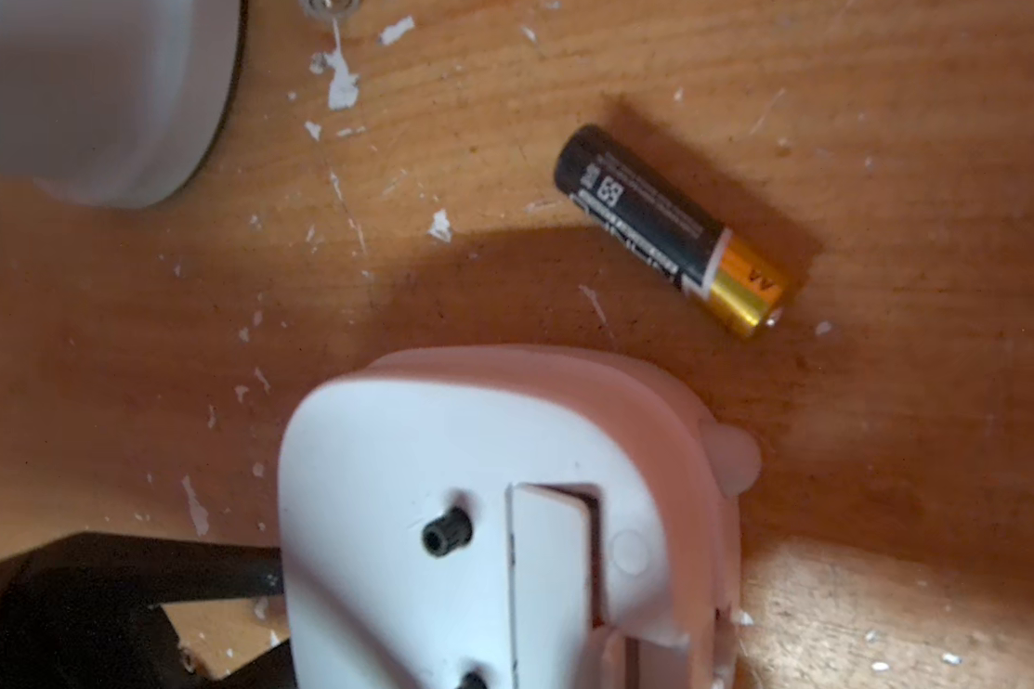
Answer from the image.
What is the real-world size of the black-and-gold battery at its longest in millimetres?
Answer:
49 millimetres
How far is the black-and-gold battery from where the picture was taken in millimetres?
Answer:
111 millimetres
